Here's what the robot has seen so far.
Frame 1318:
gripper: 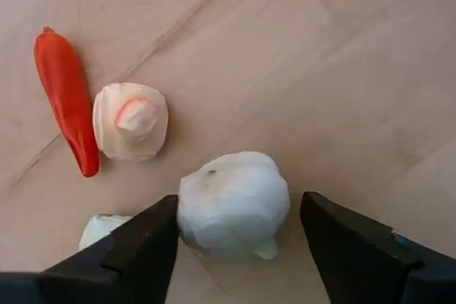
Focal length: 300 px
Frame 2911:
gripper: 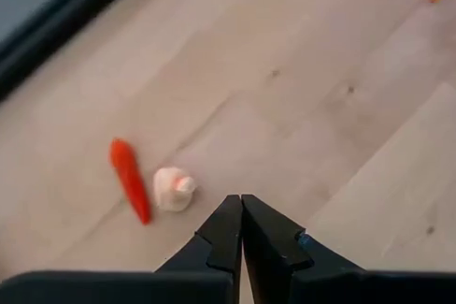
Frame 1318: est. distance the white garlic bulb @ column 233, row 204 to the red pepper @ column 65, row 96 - 7.5 centimeters
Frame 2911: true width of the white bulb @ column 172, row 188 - 2.6 centimeters
